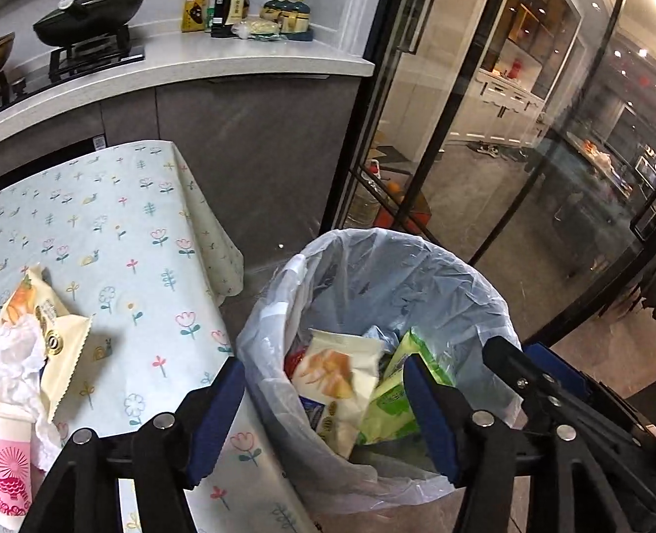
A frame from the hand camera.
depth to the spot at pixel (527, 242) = 53.5 cm
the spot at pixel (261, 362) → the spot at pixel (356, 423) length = 14.9 cm
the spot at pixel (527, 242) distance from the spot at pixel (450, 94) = 35.9 cm
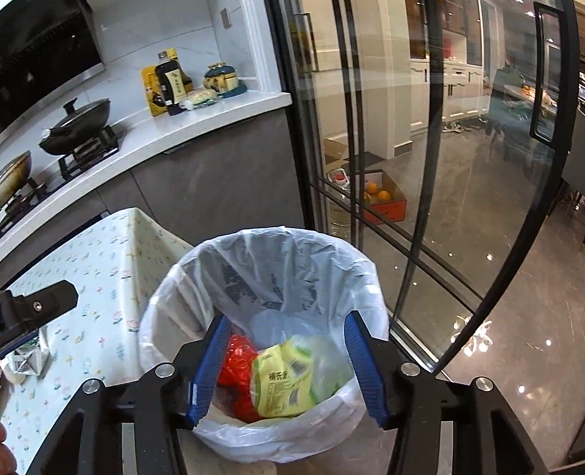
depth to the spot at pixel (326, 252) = 31.3 cm
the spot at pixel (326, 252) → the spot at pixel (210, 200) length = 60.2 cm
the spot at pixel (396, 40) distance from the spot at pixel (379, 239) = 55.6 cm
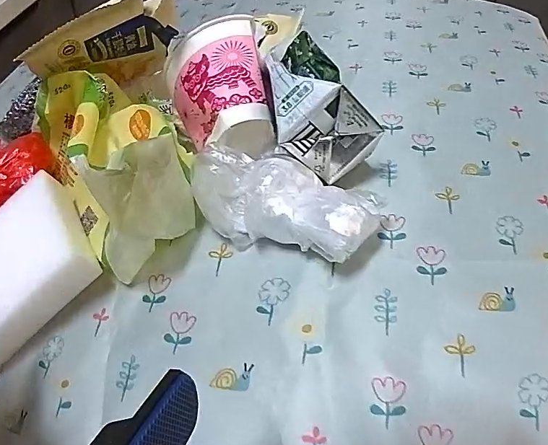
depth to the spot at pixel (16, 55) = 66.2 cm
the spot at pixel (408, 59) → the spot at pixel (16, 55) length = 67.5 cm
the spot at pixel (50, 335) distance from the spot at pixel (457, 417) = 22.5 cm
